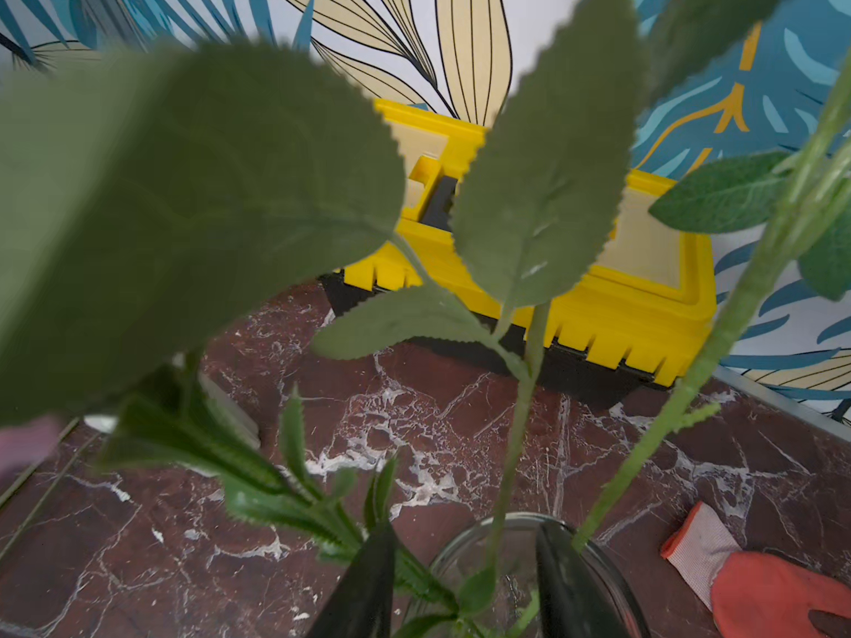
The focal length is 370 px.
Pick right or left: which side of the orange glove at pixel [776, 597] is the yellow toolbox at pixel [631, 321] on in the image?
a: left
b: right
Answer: a
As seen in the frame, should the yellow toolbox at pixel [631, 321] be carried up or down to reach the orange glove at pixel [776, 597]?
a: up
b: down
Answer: b
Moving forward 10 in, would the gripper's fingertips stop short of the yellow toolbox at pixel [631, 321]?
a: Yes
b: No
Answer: b
